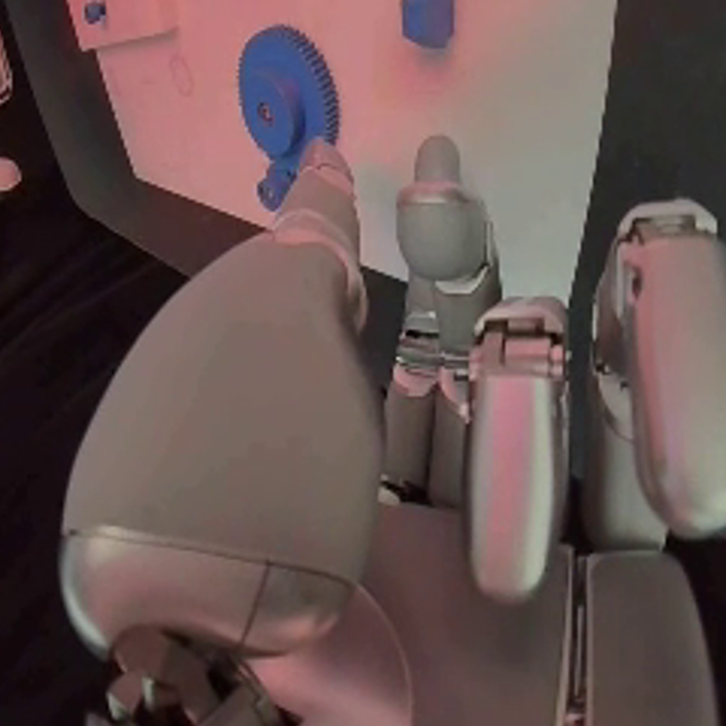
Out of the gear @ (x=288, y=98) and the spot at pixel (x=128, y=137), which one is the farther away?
From the camera's viewpoint, the farther of the gear @ (x=288, y=98) and the spot at pixel (x=128, y=137) is the spot at pixel (x=128, y=137).

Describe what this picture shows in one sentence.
A grey robotic hand reaches toward a pale, pink-lit board with blue parts on it, including a toothed gear.

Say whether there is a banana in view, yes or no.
No, there isn't.

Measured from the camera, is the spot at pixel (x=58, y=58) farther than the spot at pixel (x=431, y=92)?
yes

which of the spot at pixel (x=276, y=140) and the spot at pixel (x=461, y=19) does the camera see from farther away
Checking the spot at pixel (x=276, y=140) against the spot at pixel (x=461, y=19), the farther from the camera turns out to be the spot at pixel (x=276, y=140).

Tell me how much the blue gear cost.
Can't tell from the photo.

